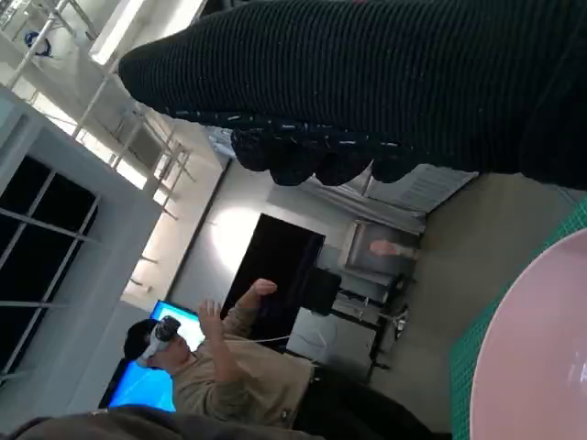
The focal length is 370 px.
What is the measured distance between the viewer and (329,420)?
1.095 metres

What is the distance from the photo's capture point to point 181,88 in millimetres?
93

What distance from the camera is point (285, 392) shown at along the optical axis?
1156mm

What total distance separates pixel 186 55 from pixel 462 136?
6.7 cm

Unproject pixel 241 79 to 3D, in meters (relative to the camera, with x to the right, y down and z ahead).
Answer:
(-0.012, -0.033, 0.088)

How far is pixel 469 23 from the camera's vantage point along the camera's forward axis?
0.071 meters

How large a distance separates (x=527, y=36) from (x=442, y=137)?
0.022m

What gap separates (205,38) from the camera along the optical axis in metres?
0.091

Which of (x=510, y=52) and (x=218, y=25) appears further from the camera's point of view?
(x=218, y=25)

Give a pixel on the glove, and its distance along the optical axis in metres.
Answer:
[386,82], 0.077 metres

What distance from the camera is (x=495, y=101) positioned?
0.070 m

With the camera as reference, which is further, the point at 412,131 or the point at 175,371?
the point at 175,371

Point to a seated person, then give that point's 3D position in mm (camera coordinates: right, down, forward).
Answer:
(230, 367), at (-183, 439, 1089)

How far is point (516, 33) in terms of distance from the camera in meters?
0.066

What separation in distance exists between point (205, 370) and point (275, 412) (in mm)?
270

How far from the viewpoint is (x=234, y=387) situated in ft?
3.527

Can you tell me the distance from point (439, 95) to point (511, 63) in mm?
13

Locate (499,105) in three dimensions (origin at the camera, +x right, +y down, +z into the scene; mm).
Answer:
(39, -21, 70)

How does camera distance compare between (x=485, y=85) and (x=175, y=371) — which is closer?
(x=485, y=85)
